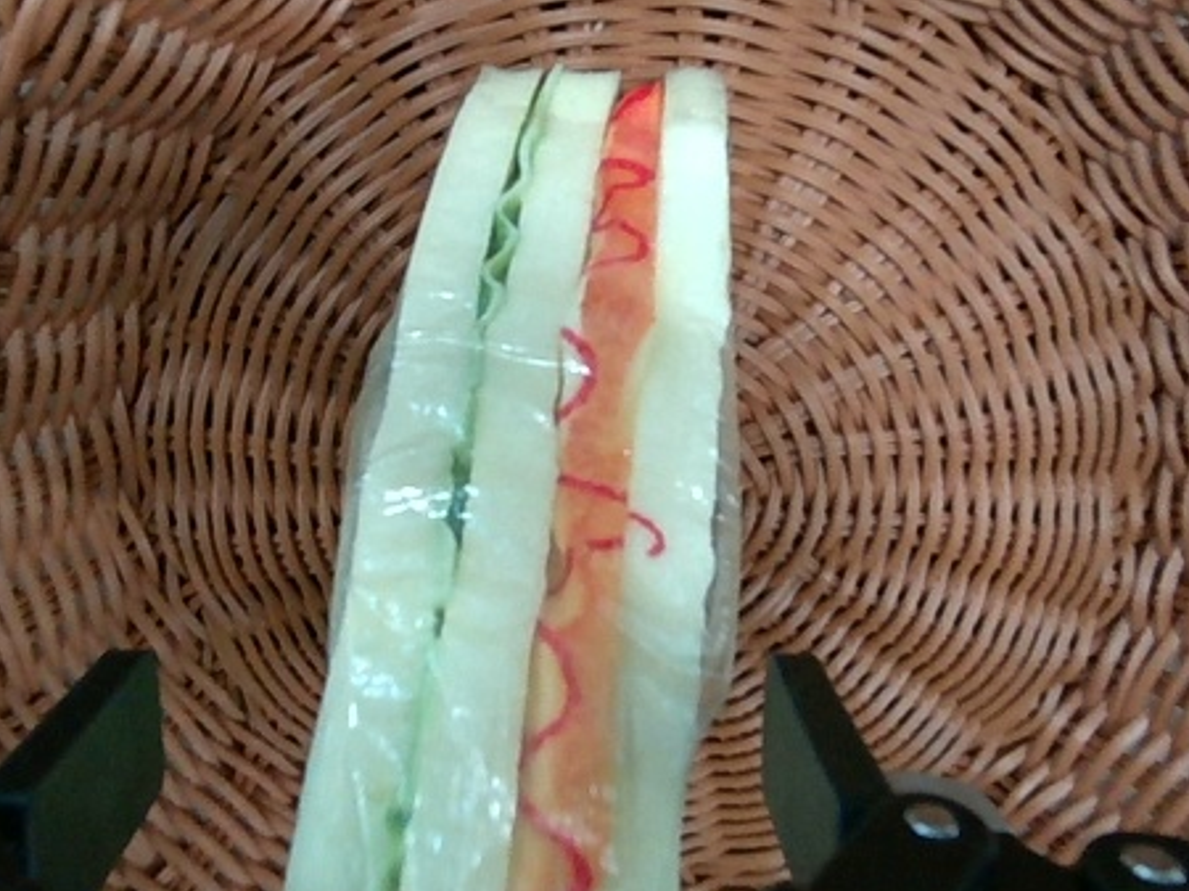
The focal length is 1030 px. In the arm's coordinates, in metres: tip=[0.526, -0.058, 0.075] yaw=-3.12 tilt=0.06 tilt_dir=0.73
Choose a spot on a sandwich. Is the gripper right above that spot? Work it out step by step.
Sandwich: pixel (540, 540)
Where the gripper would land: (470, 669)
Offset right in the image ~ 0.012 m
Offset up in the image ~ 0.030 m
Image right, in the arm's axes = (cos(yaw), sin(yaw)) = (cos(-3.12), sin(-3.12)) = (-1.000, -0.022)
Image up, in the arm's axes = (-sin(yaw), cos(yaw)) = (0.022, -1.000)
Move = offset right * image right + offset up * image up = 0.012 * (-1.000, -0.022) + 0.030 * (0.022, -1.000) = (-0.011, -0.030) m
New position = tip + move = (0.526, -0.058) + (-0.011, -0.030) = (0.515, -0.088) m
Length of the move = sqrt((-0.011)**2 + (-0.030)**2) = 0.032 m
Lined up (within 0.02 m)? 0.032 >= 0.02, so no
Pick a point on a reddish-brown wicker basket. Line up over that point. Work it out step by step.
Reddish-brown wicker basket: pixel (91, 223)
Where the gripper would land: (470, 669)
Offset right in the image ~ -0.078 m
Offset up in the image ~ 0.068 m
Image right, in the arm's axes = (cos(yaw), sin(yaw)) = (cos(-3.12), sin(-3.12)) = (-1.000, -0.022)
Image up, in the arm's axes = (-sin(yaw), cos(yaw)) = (0.022, -1.000)
Move = offset right * image right + offset up * image up = -0.078 * (-1.000, -0.022) + 0.068 * (0.022, -1.000) = (0.079, -0.066) m
New position = tip + move = (0.526, -0.058) + (0.079, -0.066) = (0.605, -0.124) m
Length of the move = sqrt(0.079**2 + (-0.066)**2) = 0.103 m
Lined up before the move (within 0.02 m)? 0.103 >= 0.02, so no
